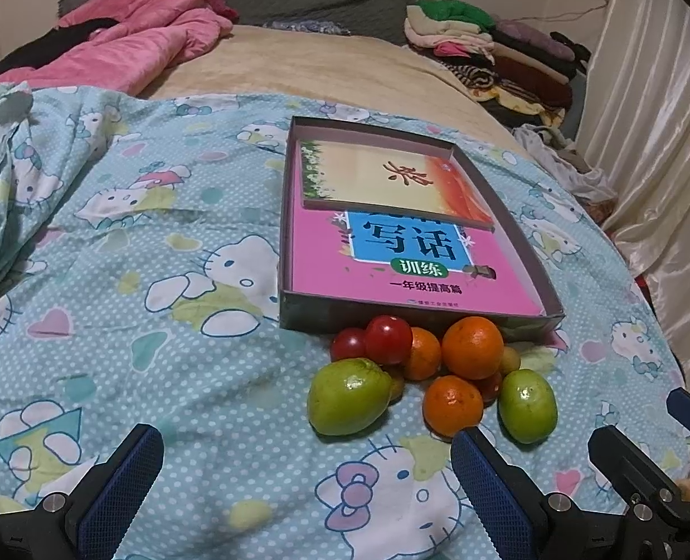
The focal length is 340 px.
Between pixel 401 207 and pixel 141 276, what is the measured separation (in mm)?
236

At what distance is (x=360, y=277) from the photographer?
0.849 feet

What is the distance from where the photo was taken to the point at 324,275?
25.2 cm

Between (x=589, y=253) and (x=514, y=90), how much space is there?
1488mm

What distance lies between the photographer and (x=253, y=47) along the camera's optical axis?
0.927 metres

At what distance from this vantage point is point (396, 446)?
0.181 metres

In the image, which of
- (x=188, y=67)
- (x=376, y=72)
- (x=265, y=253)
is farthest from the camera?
(x=376, y=72)

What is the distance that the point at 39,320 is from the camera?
17.1 cm

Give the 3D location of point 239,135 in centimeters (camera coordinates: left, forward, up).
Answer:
(12.5, 39.1, 18.5)

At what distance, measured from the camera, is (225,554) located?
0.403ft

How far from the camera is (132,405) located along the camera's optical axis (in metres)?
0.162

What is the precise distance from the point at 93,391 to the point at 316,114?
18.60 inches

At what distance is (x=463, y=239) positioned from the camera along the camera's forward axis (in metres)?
0.326

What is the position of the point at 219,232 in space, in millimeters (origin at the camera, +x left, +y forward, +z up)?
(102, 269, 41)

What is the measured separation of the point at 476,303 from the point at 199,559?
0.260 meters

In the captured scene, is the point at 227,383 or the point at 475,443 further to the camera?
the point at 227,383

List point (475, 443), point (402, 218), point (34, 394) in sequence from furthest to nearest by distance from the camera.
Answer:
1. point (402, 218)
2. point (34, 394)
3. point (475, 443)

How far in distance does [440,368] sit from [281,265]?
0.125 metres

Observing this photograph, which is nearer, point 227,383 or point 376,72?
point 227,383

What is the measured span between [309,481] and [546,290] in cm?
24.4

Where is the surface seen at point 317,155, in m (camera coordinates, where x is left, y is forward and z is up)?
(0.028, 0.367, 0.140)

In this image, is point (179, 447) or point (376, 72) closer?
point (179, 447)

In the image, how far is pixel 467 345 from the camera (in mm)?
198
